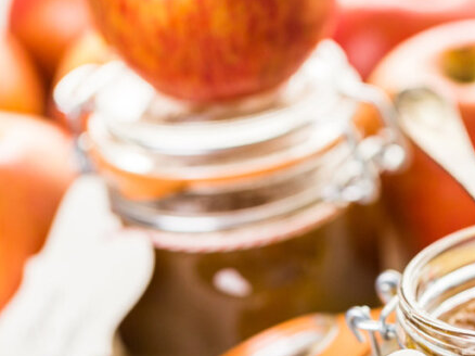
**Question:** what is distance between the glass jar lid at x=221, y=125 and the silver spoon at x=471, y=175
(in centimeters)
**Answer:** 10.3 cm

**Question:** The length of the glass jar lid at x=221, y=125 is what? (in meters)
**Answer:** 0.089 m

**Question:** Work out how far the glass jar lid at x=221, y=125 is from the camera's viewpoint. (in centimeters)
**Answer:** 60.3 cm

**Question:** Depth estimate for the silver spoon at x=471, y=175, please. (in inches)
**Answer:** 21.2 in

